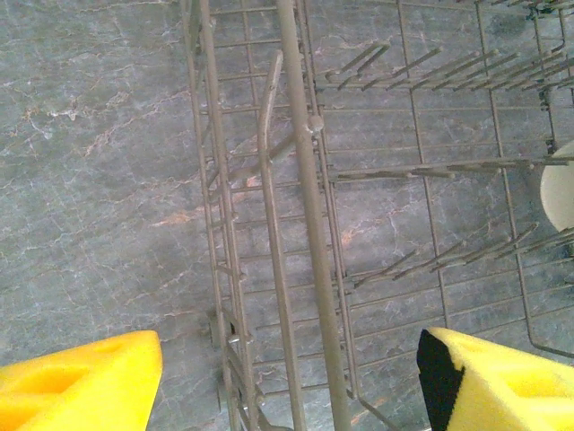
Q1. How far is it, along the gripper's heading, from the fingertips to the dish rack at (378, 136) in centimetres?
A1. ~32 centimeters

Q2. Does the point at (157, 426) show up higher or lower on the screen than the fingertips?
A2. lower

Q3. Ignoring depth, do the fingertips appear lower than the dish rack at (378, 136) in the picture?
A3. yes

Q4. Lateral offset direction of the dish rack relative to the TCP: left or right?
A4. right

